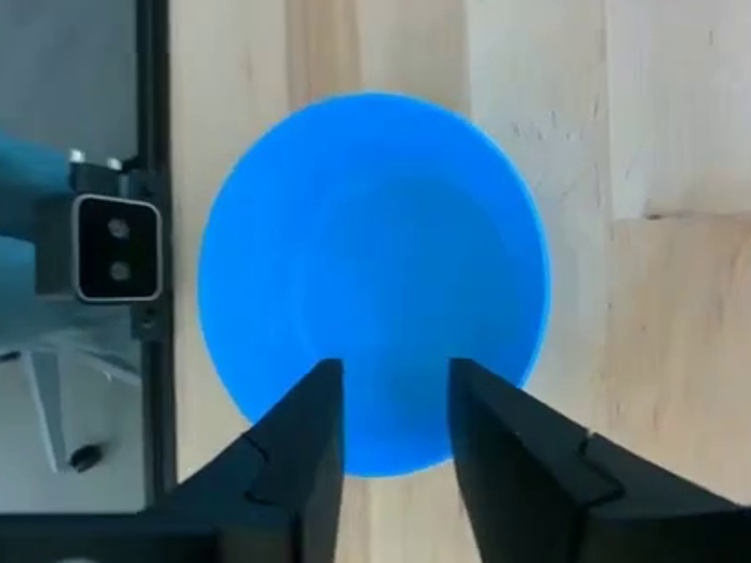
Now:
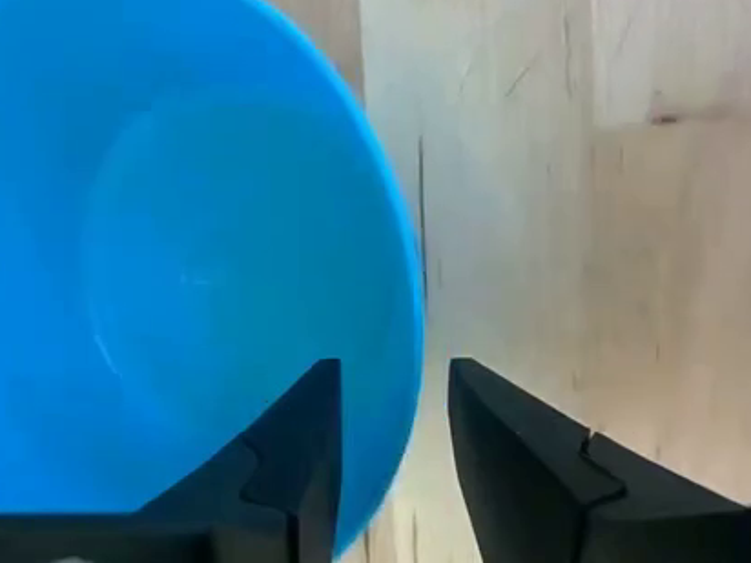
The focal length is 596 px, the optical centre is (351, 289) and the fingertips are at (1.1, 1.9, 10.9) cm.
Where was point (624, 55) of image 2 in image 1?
[629, 179]
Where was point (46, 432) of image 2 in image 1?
[271, 390]
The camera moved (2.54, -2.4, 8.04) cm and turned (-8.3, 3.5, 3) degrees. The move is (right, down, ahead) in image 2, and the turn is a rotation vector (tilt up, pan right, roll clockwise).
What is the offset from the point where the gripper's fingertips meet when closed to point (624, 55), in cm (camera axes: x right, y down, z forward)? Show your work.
Same point in image 1: (629, 179)
Lens distortion: small
With the camera's turn undone = (629, 179) rotated by (8.3, -3.5, -3) degrees = (587, 77)
Parallax in x = 587 - 624 = -37 px
Pixels from centre = 587 - 351 = 236 px
Depth = (focal length * move right - pixels from centre * move ahead) / parallax = (596 * 2.54 - 236 * 8.04) / (-37) = (1513.84 - 1897.44) / (-37) = -383.6 / (-37) = 10.4 cm
Right of the camera = (x - centre x) * depth / focal length = (624 - 351) * 10.4 / 596 = 4.8 cm
Down from the camera = (y - centre y) * depth / focal length = (55 - 289) * 10.4 / 596 = -4.1 cm
Offset = (right, down, depth) - fingertips = (4.8, -4.1, 10.4) - (1.1, 1.9, 10.9) = (3.7, -6.0, -0.5) cm
Between the fingers? no
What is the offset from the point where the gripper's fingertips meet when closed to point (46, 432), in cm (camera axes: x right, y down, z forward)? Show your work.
Same point in image 1: (271, 390)
Lens distortion: small
With the camera's turn undone = (271, 390) rotated by (8.3, -3.5, -3) degrees = (238, 308)
Parallax in x = 238 - 46 = 192 px
Pixels from centre = 238 - 351 = -113 px
Depth = (focal length * move right - pixels from centre * move ahead) / parallax = (596 * 2.54 - (-113) * 8.04) / 192 = (1513.84 - (-908.52)) / 192 = 2422.36 / 192 = 12.6 cm
Right of the camera = (x - centre x) * depth / focal length = (46 - 351) * 12.6 / 596 = -6.4 cm
Down from the camera = (y - centre y) * depth / focal length = (432 - 289) * 12.6 / 596 = 3.0 cm
Offset = (right, down, depth) - fingertips = (-6.4, 3.0, 12.6) - (1.1, 1.9, 10.9) = (-7.5, 1.1, 1.7) cm
Between the fingers? no
